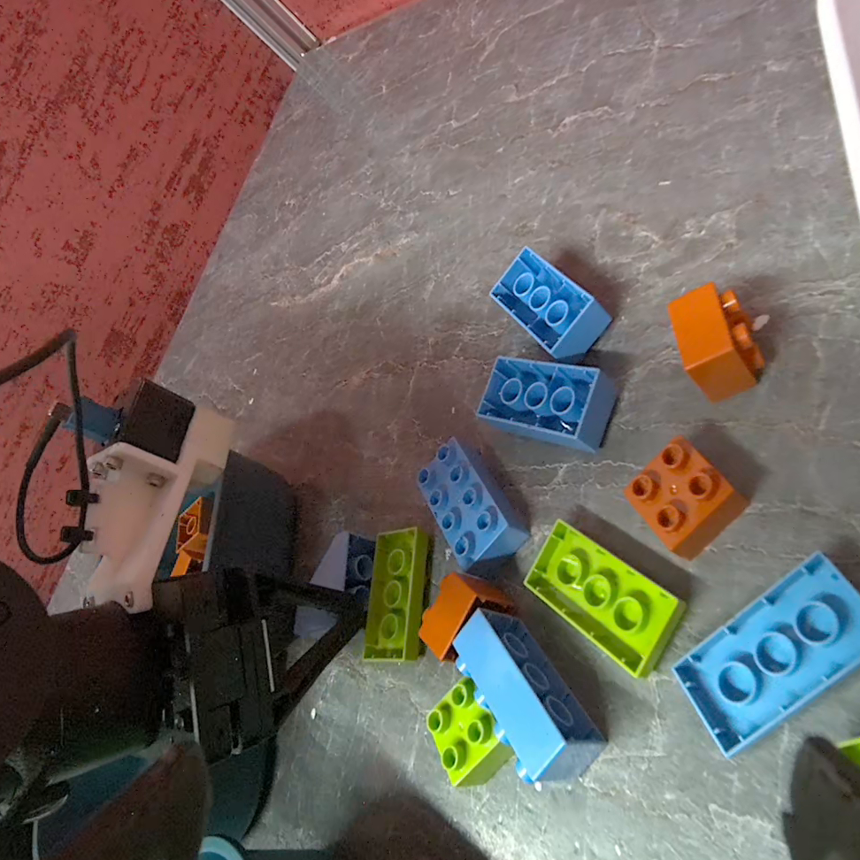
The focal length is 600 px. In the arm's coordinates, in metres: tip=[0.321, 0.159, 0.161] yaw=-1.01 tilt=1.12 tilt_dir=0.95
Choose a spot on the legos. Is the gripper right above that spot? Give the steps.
Legos: at (605, 595)
Going straight down, the gripper lands at: (759, 787)
Error right in the image ≈ -0.043 m
Error up in the image ≈ 0.066 m
Image right, in the arm's axes = (cos(yaw), sin(yaw)) = (cos(-1.01), sin(-1.01)) = (0.532, -0.847)
Image up, in the arm's axes = (-sin(yaw), cos(yaw)) = (0.847, 0.532)
Move = error right × image right + error up × image up = -0.043 × (0.532, -0.847) + 0.066 × (0.847, 0.532) = (0.033, 0.072) m
Target = tip + move = (0.321, 0.159) + (0.033, 0.072) = (0.354, 0.231) m
Distance to move = √(0.033² + 0.072²) = 0.079 m
Lined up (within 0.02 m)? 0.079 ≥ 0.02, so no
